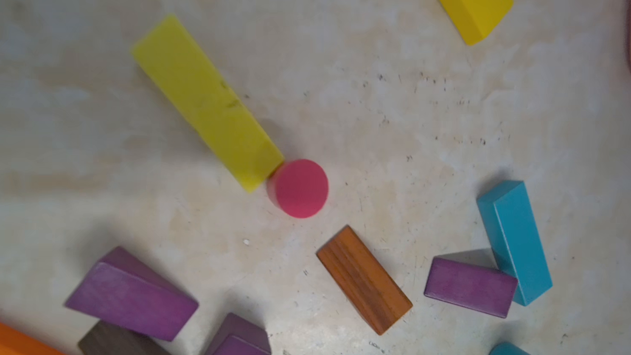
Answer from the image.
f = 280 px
An arrow in the image starts at the pink cylinder at pixel (301,188) and ends at the yellow bar. Ignoring vertical movement, which way does it point, left or right?
left
If the pink cylinder at pixel (301,188) were packed so it is in the same image column as the yellow bar, would that mean pushing it right?
no
Is the strip of image to the left of the dark brown wedge narrower than the strip to its right?
yes
